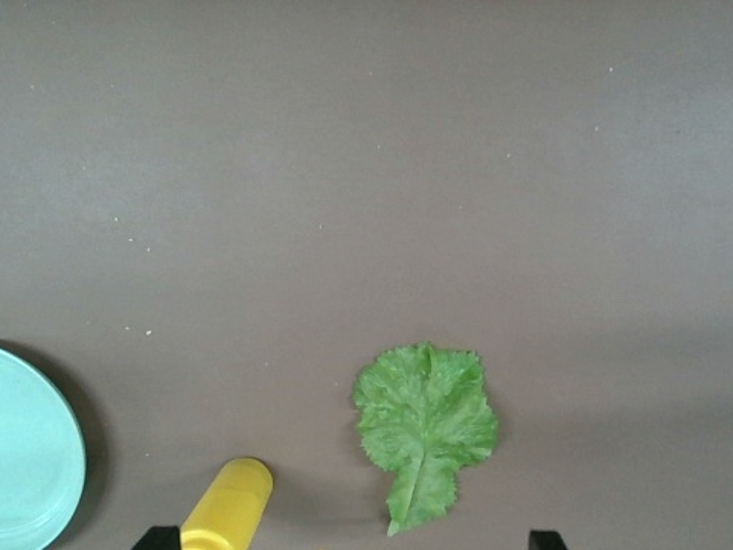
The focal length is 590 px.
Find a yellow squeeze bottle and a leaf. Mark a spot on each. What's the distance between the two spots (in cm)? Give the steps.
Yellow squeeze bottle: at (218, 530), depth ≈ 38.7 cm
Leaf: at (428, 424), depth ≈ 49.7 cm
Offset in the image plane ≈ 15.3 cm
Depth offset = 49.7 − 38.7 = 11.0 cm
Total distance = √(offset in the image plane² + depth offset²) = √(15.3² + 11.0²) = 18.8 cm
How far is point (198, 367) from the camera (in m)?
0.50
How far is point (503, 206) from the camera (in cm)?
47.7
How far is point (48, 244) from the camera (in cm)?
47.9
